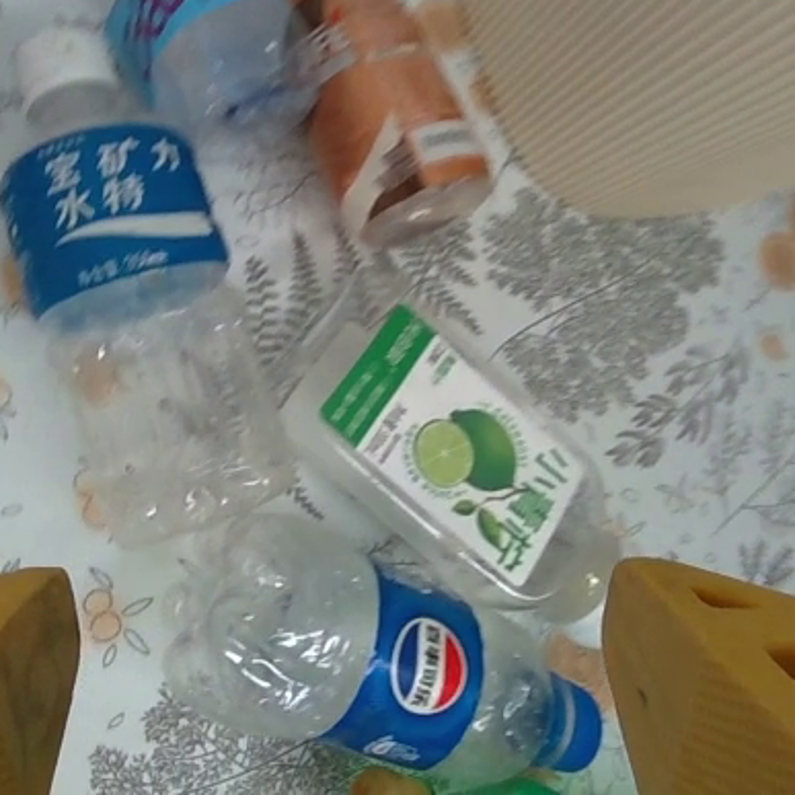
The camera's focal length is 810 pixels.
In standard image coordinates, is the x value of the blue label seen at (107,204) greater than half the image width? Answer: no
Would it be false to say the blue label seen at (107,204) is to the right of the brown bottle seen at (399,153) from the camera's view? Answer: yes
